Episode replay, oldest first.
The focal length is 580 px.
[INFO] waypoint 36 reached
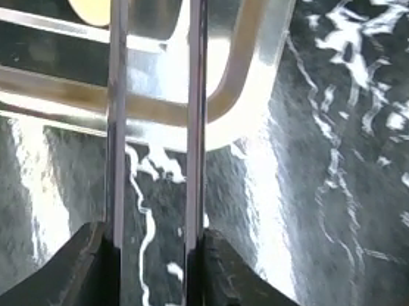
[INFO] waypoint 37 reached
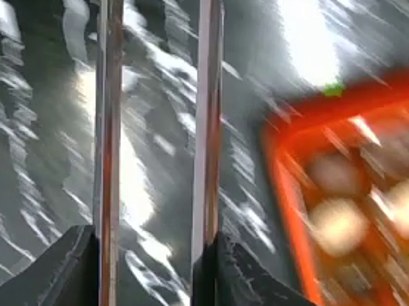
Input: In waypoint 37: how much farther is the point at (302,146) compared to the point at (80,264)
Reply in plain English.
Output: The distance from the camera to the point at (302,146) minus the distance to the point at (80,264) comes out to 17.9 centimeters.
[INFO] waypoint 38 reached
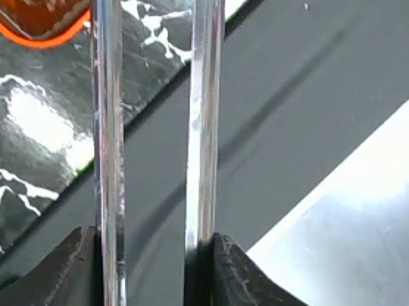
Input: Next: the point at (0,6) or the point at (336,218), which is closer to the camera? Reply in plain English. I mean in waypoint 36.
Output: Comparing the point at (0,6) and the point at (336,218), the smaller distance from the camera belongs to the point at (0,6).
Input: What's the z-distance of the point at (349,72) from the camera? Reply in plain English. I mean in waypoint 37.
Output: The camera's distance to the point at (349,72) comes out to 33.5 centimeters.
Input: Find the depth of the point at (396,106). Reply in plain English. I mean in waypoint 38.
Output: The camera sees the point at (396,106) at a depth of 37.5 centimeters.
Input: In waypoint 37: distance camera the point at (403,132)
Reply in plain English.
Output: The z-distance from the camera to the point at (403,132) is 31.8 centimeters.
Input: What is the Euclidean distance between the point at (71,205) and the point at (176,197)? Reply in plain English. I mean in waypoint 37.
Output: Taking depth into account, the point at (71,205) and the point at (176,197) are 6.7 centimeters apart.
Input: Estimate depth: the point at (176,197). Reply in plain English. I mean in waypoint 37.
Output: Seen from the camera, the point at (176,197) lies at a depth of 35.7 centimeters.
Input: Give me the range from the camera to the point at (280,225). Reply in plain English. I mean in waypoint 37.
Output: The distance from the camera to the point at (280,225) is 36.3 centimeters.
